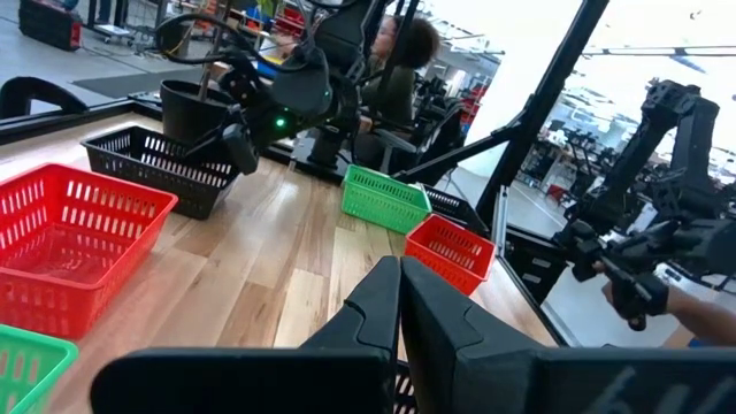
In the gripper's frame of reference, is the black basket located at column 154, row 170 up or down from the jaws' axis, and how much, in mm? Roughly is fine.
down by 50 mm
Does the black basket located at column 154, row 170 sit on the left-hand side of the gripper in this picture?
yes
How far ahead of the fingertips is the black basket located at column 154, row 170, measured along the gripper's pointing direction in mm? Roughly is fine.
about 327 mm
